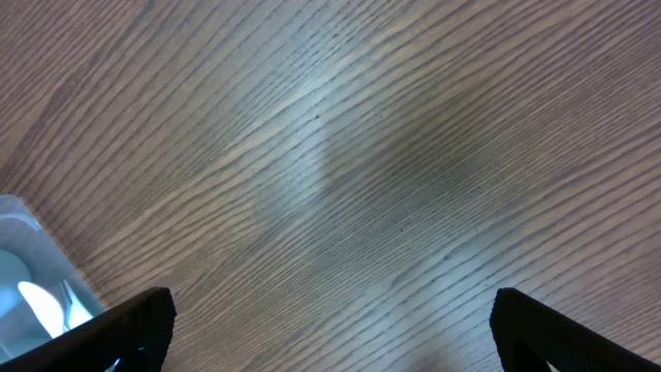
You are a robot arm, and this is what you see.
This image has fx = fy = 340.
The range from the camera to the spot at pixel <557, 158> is twenty-four centimetres.
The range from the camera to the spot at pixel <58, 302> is thirty centimetres.
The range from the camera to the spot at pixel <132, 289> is thirty centimetres.
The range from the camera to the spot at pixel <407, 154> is twenty-five centimetres.
